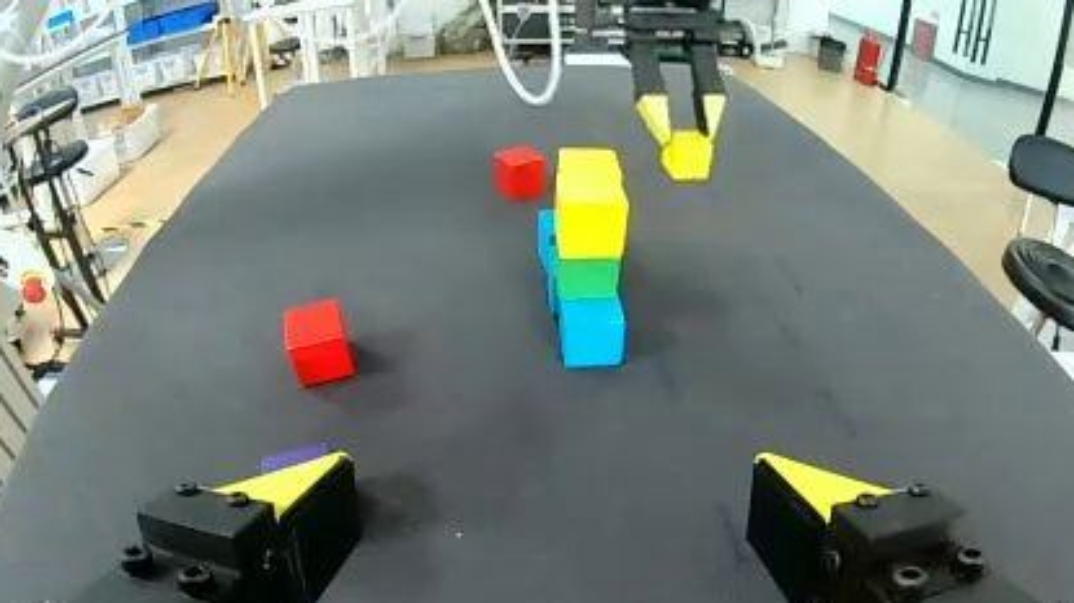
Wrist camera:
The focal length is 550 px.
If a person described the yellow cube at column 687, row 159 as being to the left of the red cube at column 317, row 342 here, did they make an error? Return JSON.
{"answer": "yes"}
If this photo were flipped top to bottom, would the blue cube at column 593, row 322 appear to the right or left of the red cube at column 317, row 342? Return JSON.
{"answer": "right"}
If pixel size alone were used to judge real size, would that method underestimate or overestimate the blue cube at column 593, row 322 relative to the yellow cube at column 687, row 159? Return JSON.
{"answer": "overestimate"}
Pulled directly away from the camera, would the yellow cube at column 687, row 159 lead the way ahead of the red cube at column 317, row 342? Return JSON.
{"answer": "yes"}
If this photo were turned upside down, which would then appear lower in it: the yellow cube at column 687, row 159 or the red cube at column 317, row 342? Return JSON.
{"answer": "the yellow cube"}
